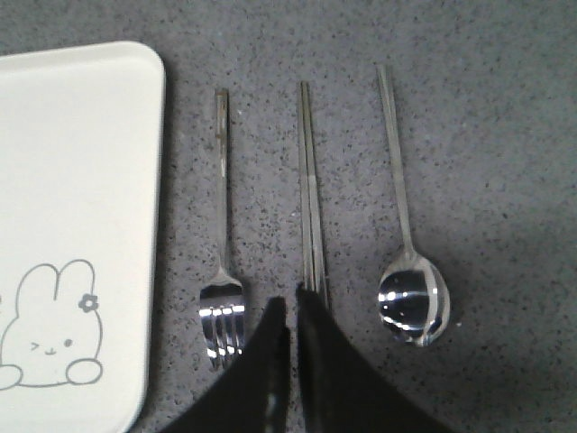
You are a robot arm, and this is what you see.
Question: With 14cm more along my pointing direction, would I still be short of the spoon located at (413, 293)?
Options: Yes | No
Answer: No

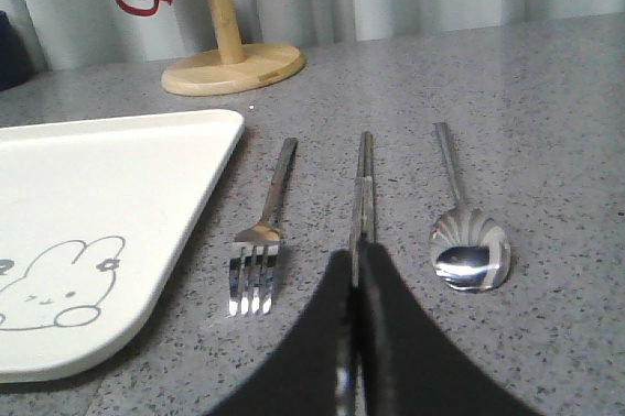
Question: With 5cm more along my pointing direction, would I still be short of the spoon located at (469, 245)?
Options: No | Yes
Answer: Yes

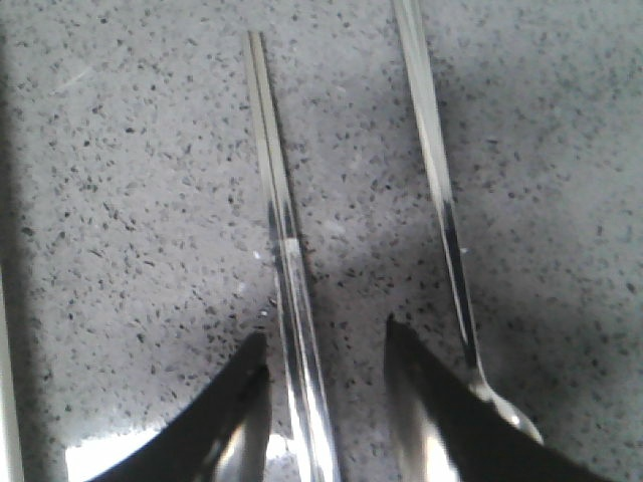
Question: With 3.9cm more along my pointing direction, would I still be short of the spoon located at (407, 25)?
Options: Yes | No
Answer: Yes

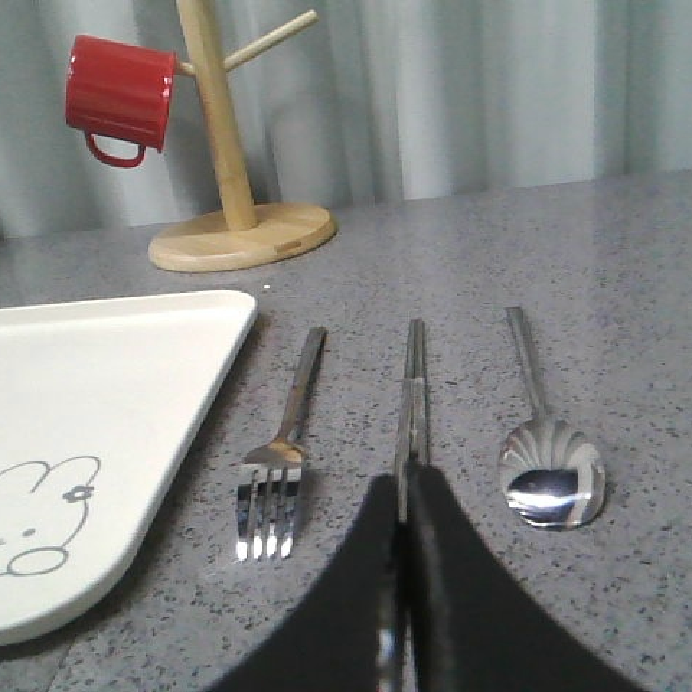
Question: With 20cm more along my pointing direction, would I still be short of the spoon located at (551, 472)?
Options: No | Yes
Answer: No

